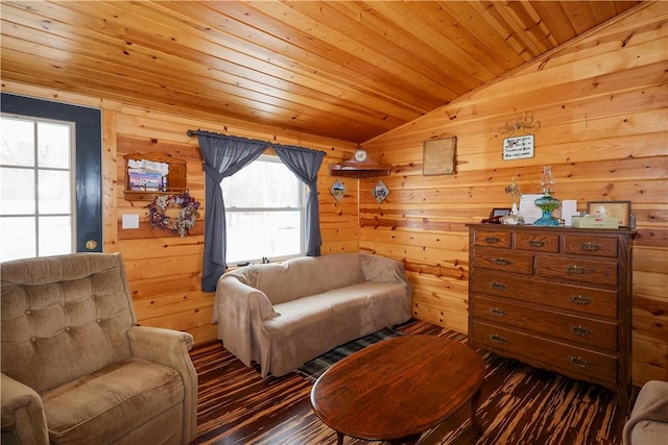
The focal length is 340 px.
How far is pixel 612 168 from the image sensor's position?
2652 millimetres

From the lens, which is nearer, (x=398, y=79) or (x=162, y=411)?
(x=162, y=411)

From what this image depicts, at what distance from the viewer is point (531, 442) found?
6.39 ft

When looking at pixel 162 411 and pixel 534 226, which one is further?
pixel 534 226

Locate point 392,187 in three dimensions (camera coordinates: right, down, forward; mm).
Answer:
(729, -439, 4215)

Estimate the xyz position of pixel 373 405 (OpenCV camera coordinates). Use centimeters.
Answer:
(18, 82, 153)

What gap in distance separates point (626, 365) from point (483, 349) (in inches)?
37.3

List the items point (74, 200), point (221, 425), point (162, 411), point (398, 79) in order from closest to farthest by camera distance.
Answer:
point (162, 411)
point (221, 425)
point (74, 200)
point (398, 79)

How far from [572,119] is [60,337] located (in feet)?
12.8

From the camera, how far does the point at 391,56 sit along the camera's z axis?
2613mm

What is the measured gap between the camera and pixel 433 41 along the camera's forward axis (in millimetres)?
2504

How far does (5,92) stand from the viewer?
2223 mm

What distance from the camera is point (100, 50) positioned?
2.09 meters

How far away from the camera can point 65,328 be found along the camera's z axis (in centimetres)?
186

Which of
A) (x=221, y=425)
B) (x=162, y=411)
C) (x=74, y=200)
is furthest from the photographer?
(x=74, y=200)

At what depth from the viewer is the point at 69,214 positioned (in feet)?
8.26

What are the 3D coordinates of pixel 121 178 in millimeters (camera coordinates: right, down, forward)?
(-1711, -353, 2746)

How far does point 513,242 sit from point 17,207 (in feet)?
11.7

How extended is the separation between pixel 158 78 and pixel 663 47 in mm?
3626

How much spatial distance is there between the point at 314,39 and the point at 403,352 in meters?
2.10

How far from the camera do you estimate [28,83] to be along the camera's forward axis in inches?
90.4

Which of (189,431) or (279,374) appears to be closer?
(189,431)

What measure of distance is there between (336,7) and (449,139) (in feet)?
6.70
